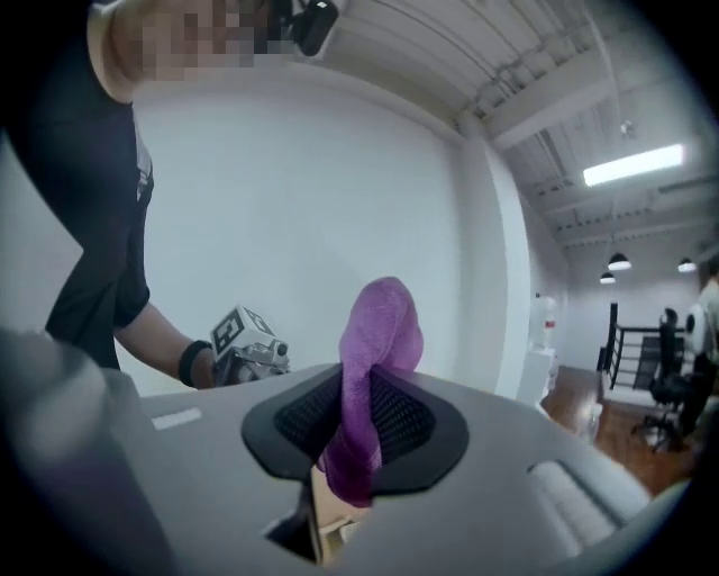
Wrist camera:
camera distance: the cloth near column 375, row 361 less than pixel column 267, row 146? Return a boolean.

true

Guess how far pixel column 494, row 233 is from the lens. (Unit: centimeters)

It's 93.1 cm away.

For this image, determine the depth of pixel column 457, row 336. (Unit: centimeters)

Around 99.7 cm.

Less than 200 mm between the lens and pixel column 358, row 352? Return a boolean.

true

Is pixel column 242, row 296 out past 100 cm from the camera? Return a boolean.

false

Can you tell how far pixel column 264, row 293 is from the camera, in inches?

24.4 in.

